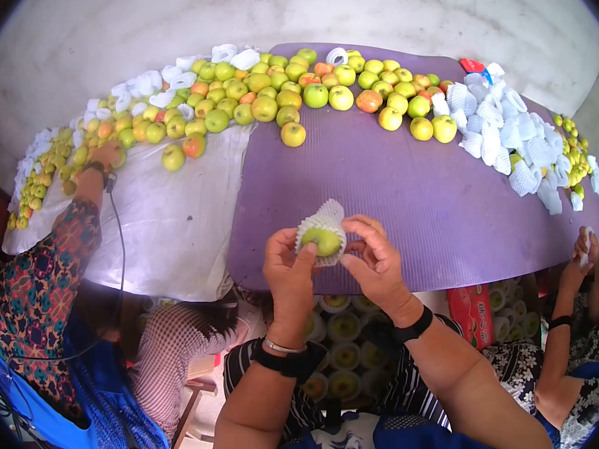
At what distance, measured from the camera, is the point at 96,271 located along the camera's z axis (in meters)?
0.430

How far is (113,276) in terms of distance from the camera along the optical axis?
0.424 metres

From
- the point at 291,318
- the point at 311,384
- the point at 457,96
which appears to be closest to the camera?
the point at 291,318

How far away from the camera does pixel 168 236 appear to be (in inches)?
17.90

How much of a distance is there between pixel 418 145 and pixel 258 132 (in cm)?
39.6

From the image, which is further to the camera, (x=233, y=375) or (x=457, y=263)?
(x=457, y=263)

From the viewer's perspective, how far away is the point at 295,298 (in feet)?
0.907

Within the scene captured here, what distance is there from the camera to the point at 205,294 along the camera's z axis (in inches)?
14.22

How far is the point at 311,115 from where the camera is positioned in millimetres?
543

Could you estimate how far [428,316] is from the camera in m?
0.274

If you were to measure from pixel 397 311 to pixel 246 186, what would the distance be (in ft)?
1.192

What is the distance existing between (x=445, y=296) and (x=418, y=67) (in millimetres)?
882

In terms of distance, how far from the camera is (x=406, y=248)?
0.403 metres

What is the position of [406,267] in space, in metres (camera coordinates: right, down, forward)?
(0.194, 0.078, 0.390)

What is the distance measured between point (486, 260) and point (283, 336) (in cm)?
43.3

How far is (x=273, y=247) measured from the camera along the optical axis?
12.12 inches

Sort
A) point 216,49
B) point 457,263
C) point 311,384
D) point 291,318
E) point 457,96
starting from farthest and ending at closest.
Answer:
point 216,49 → point 457,96 → point 311,384 → point 457,263 → point 291,318

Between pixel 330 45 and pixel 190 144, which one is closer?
pixel 190 144

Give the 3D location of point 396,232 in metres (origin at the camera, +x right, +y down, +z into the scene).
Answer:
(0.185, 0.015, 0.418)

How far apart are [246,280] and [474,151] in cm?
61.0

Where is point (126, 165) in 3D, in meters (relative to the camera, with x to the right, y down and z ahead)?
(-0.520, -0.175, 0.545)

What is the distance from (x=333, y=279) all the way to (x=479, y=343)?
591 mm

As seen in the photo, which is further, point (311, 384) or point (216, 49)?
point (216, 49)
